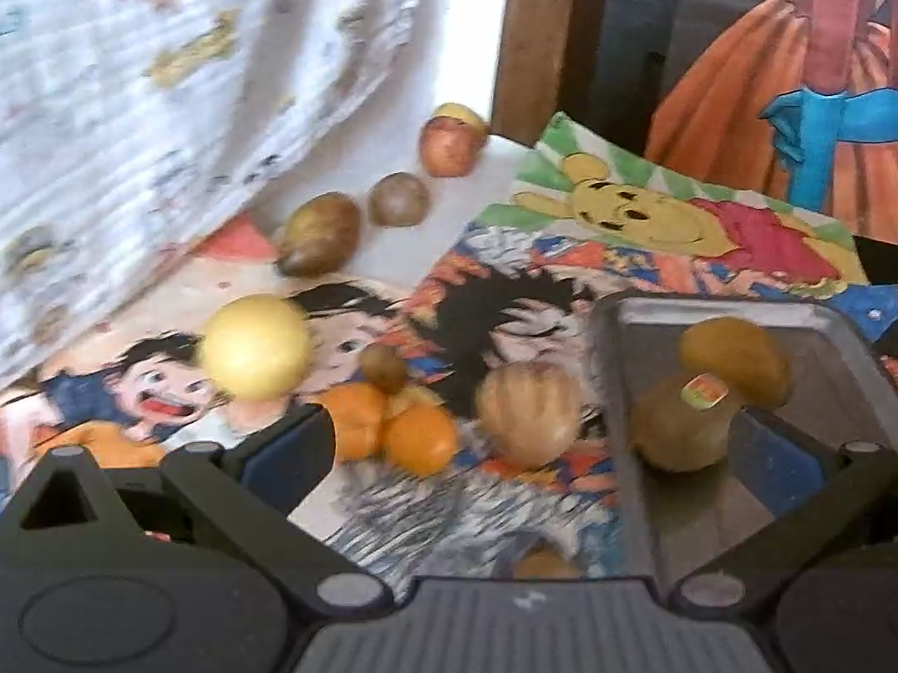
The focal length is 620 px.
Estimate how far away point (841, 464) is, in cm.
9.0
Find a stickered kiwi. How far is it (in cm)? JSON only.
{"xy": [679, 422], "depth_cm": 28.2}
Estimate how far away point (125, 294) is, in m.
0.29
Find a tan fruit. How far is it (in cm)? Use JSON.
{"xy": [733, 356], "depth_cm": 32.8}
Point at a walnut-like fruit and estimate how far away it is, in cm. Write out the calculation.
Pixel: (528, 412)
Opposite edges: (530, 361), (530, 473)
Apparent size = 473 - 361 = 112 px
Real size ≈ 5.4 cm
Depth = focal length × real size / apparent size = 620 × 5.4 / 112 = 29.9 cm
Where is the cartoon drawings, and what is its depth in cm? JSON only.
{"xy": [510, 265], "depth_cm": 47.6}
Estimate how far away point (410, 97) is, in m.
0.64
